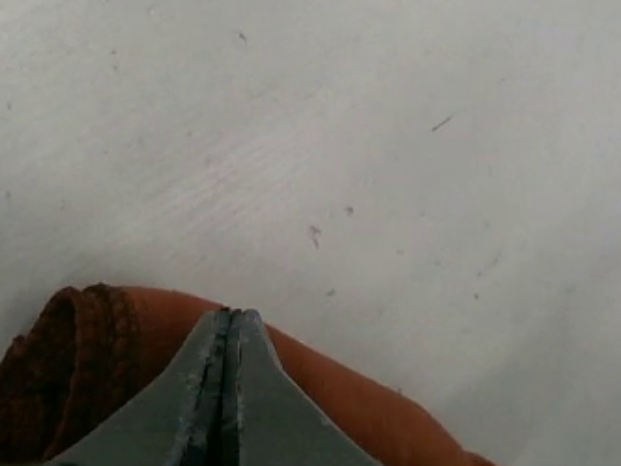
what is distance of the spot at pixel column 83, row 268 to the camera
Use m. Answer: The spot at pixel column 83, row 268 sits about 0.193 meters away.
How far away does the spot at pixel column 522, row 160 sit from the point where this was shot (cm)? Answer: 28.0 centimeters, roughly.
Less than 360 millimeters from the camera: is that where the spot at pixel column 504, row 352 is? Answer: Yes.
